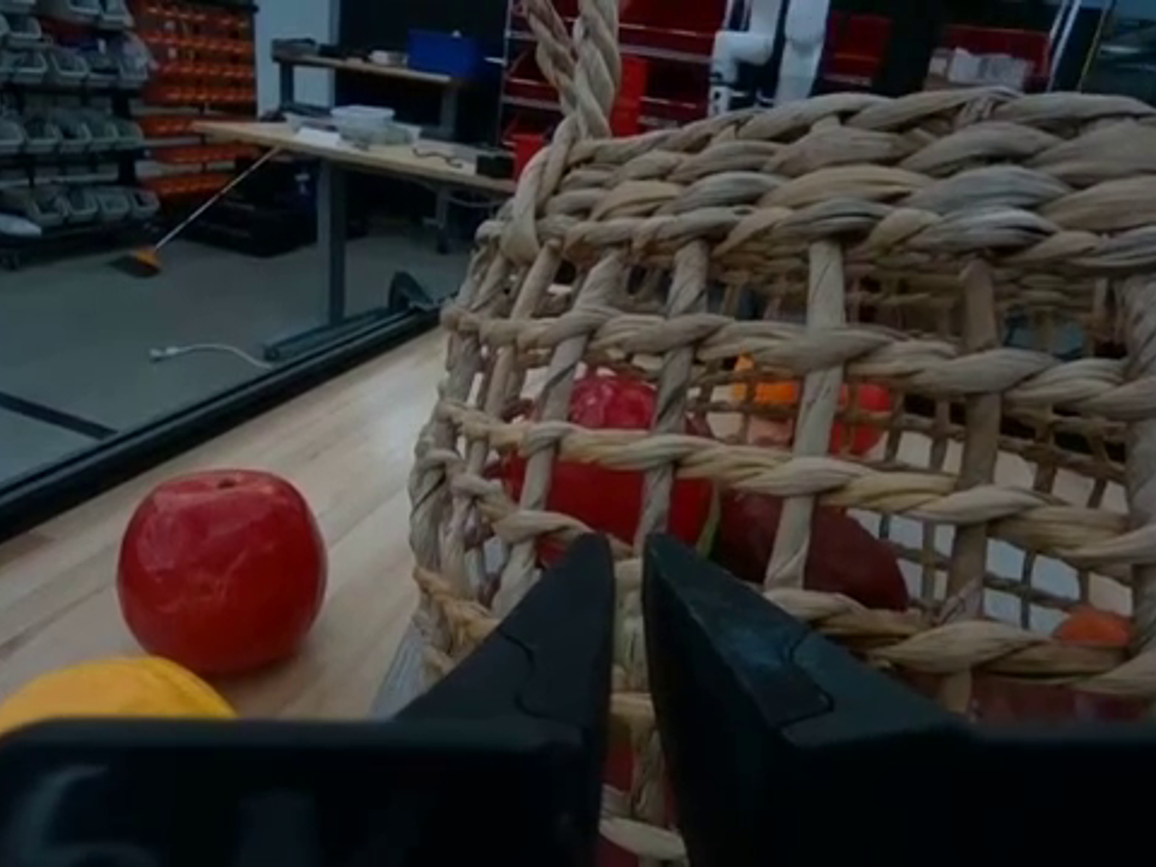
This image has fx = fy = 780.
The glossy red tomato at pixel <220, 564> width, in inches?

3.1 in

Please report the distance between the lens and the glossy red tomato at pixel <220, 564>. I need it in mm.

296 mm

